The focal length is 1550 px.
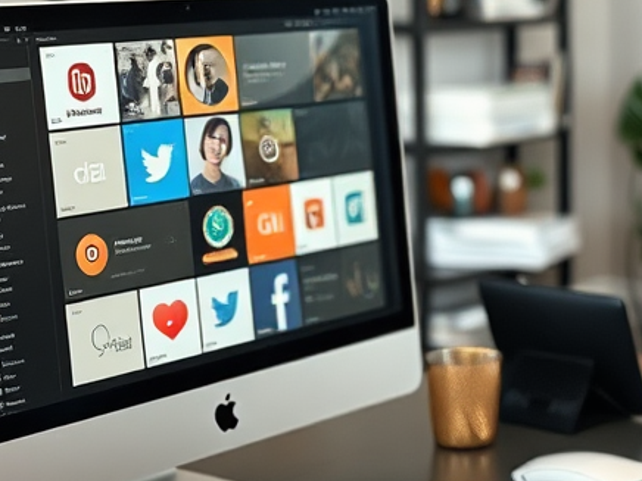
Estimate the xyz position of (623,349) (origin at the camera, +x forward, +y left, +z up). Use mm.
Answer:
(1710, -337, -122)

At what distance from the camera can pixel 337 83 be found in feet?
5.27

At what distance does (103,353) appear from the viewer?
1.39m

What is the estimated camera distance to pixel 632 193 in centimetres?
502

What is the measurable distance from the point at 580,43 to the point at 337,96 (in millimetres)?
3497

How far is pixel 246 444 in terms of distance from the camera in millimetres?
1637

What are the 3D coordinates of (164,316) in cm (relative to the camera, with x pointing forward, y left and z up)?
(144, 14, -7)

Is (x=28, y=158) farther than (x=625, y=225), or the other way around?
(x=625, y=225)

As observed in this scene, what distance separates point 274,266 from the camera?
1.54 metres

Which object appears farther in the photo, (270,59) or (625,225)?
(625,225)

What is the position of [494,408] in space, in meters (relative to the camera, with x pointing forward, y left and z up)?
(1.68, -0.19, -0.18)

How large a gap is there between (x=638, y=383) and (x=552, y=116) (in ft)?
9.11

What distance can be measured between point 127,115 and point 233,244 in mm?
172

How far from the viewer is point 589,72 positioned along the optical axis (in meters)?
5.03

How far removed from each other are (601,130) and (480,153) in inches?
23.2

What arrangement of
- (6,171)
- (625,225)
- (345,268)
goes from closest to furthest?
(6,171)
(345,268)
(625,225)

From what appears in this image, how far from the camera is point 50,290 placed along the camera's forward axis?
135 cm

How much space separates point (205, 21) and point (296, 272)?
27 cm

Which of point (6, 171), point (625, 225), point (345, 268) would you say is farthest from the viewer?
point (625, 225)

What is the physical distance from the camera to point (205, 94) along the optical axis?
148cm

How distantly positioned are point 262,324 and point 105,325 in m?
0.20

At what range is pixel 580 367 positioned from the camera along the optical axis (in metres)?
1.75
